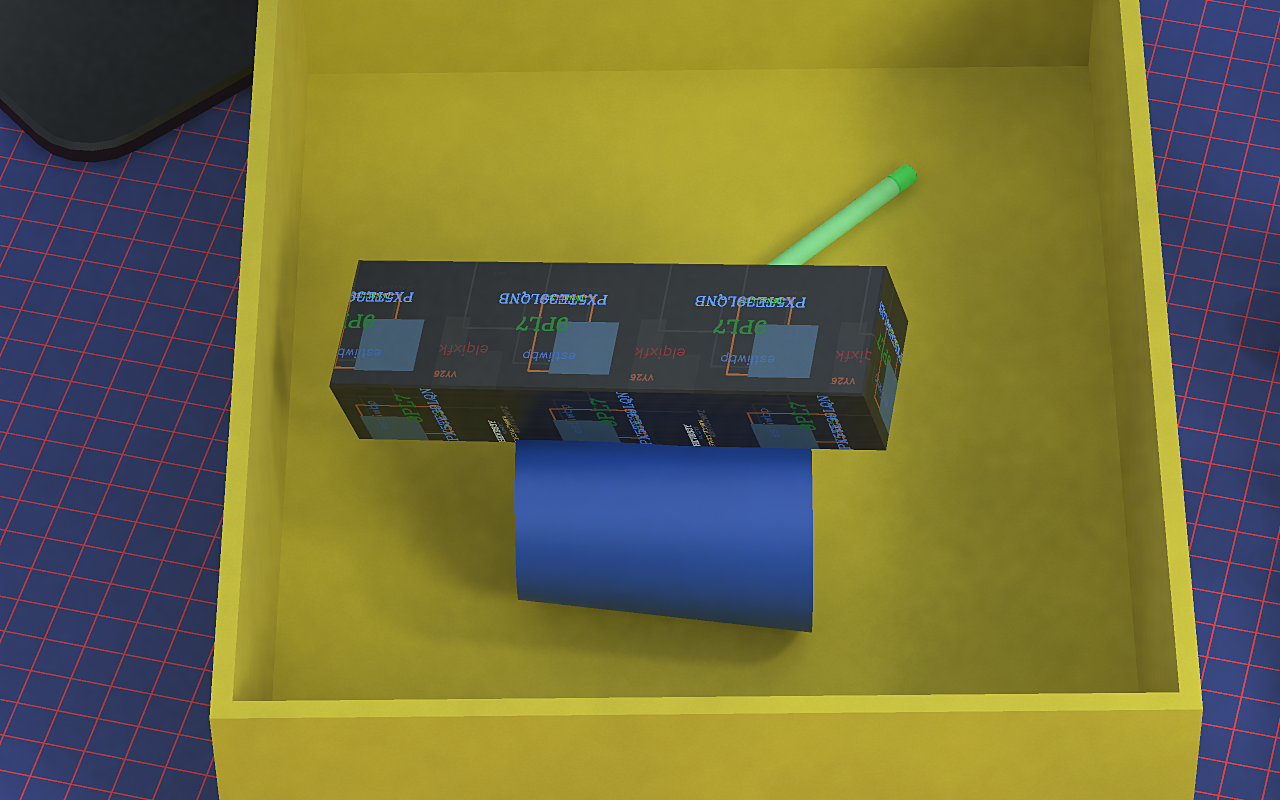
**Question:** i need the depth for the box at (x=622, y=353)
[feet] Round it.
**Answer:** Approx. 6 feet.

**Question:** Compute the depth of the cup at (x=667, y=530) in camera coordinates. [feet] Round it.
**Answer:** Approx. 6 feet.

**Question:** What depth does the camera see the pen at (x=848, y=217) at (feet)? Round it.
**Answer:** Approx. 6 feet.

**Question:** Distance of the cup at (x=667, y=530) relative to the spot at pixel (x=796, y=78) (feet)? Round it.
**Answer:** Approx. 1 foot.

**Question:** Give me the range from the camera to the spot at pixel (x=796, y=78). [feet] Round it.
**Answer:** Approx. 6 feet.

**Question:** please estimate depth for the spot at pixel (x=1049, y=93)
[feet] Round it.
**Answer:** Approx. 6 feet.

